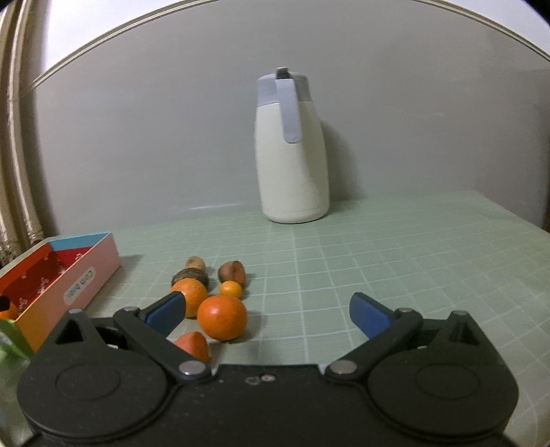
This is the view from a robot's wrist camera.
1. Suppose a sheet of paper hides the photo's right half. Would most of the box @ (68,282) be hidden?
No
2. To get the box @ (68,282) centred in the shot as soon as possible, should the camera turn right or left?
Left
